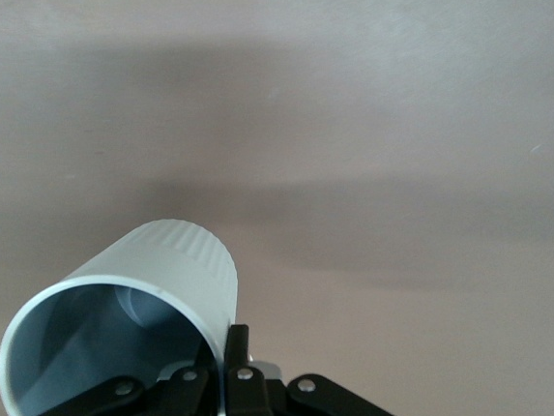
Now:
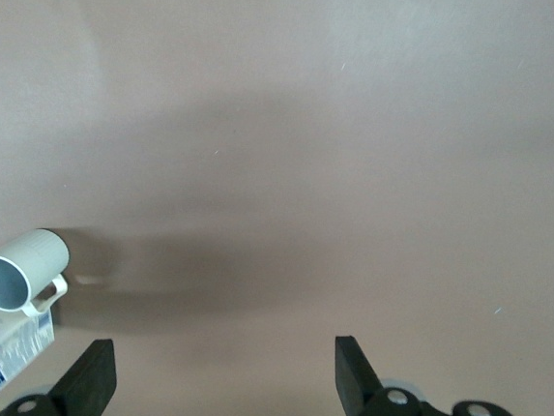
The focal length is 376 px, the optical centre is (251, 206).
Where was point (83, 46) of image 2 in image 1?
out of view
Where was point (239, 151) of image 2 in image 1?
[99, 179]
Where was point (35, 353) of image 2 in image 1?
out of view
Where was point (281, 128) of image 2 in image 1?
[166, 159]
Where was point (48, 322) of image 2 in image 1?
out of view
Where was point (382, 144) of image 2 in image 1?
[312, 216]
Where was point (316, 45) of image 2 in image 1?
[234, 43]
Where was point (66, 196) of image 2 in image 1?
out of view
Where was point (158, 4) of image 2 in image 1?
out of view
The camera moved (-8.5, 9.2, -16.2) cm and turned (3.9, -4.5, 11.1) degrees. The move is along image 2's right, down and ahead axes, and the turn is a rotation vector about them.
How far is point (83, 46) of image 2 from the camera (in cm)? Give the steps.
Same point in image 1: out of view, so can't triangulate
Depth ≈ 45.9 cm
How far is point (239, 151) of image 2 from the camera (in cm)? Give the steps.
Same point in image 1: (99, 179)
Lens distortion: small
Corrected for the turn = (99, 179) rotated by (-3.9, 4.5, -11.1) degrees = (132, 231)
Parallax in x = 132 - 239 = -107 px
Pixels from centre = 132 - 251 = -119 px
Depth = (focal length × move right - pixels from centre × move ahead) / parallax = (376 × (-8.5) - (-119) × (-16.2)) / (-107) = (-3196 - 1927.8) / (-107) = -5123.8 / (-107) = 47.9 cm
